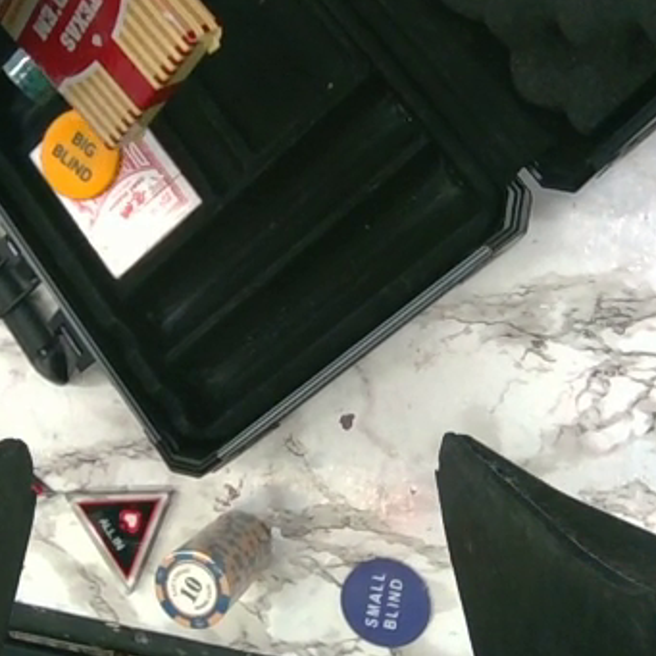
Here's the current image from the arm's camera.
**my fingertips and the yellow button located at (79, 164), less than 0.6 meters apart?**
Yes

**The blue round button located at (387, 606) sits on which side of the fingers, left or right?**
The blue round button located at (387, 606)? right.

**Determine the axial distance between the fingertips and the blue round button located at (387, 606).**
It's 76 millimeters.

